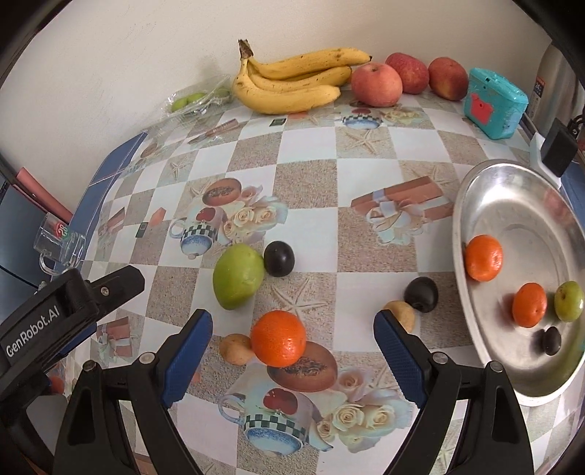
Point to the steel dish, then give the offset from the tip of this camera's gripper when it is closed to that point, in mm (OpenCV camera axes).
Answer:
(471, 204), offset (157, -78, 18)

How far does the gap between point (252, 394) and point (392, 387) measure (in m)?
0.105

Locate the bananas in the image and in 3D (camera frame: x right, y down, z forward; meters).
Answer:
(292, 84), at (0.002, -0.253, 0.272)

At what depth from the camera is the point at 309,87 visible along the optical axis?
261mm

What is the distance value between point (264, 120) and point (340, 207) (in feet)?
0.651

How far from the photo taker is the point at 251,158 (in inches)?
9.95

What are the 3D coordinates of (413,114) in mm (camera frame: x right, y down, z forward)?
(164, -185, 228)

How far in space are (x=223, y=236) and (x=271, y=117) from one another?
0.668 ft

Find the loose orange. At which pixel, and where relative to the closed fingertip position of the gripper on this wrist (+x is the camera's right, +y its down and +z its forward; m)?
(278, 337), offset (-0.009, 0.017, 0.002)

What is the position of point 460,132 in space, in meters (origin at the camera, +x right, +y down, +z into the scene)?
(0.221, -0.156, 0.200)

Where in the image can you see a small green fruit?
(568, 300)

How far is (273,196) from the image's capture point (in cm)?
22.1

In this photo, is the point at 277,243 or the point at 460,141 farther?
the point at 460,141

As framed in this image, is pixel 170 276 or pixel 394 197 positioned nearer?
pixel 394 197

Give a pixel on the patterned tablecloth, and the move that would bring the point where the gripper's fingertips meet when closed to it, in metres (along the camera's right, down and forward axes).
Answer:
(311,182), offset (0.018, -0.105, 0.086)

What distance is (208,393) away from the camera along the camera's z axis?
0.153 meters

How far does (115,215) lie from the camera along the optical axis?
0.302 m

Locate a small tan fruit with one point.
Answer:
(236, 348)

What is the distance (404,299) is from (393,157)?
150 millimetres

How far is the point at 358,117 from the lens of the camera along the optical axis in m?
0.244

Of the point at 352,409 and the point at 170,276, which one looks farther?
the point at 170,276

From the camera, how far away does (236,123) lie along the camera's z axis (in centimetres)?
30.7

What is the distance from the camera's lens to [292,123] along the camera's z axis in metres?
0.265
